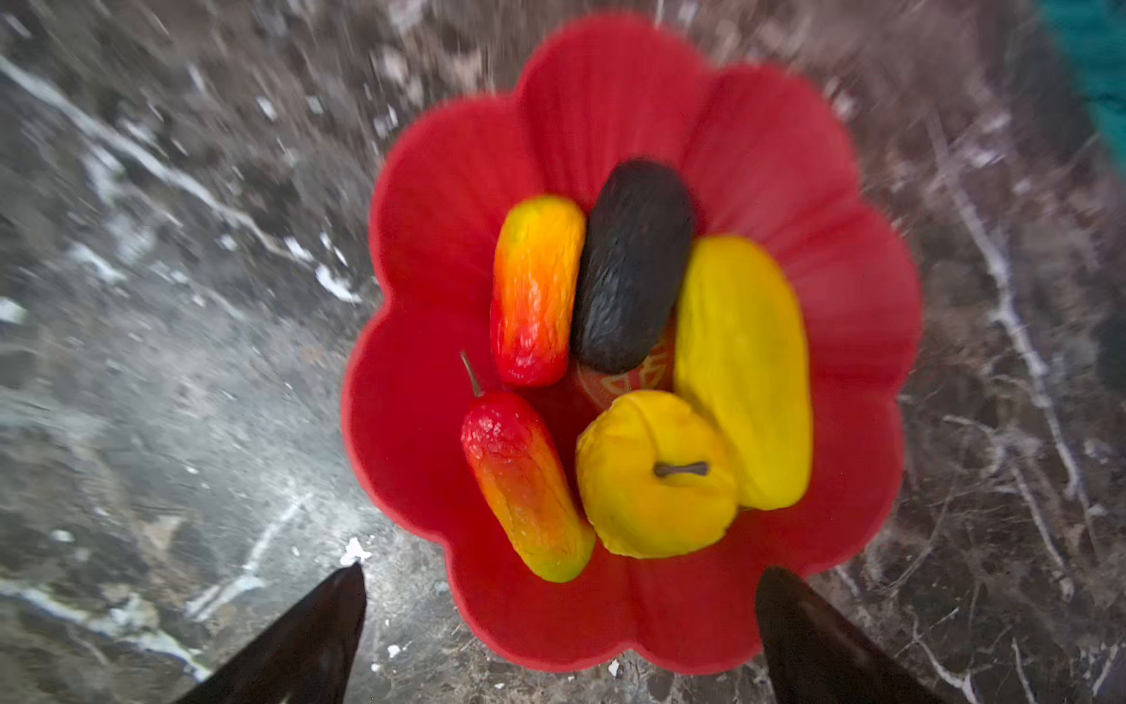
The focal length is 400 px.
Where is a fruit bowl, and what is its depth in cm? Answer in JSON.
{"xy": [619, 94], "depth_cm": 17.6}
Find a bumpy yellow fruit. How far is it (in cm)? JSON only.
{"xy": [740, 375], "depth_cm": 17.0}
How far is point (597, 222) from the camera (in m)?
0.170
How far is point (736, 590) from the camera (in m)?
0.181
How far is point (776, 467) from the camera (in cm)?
16.7
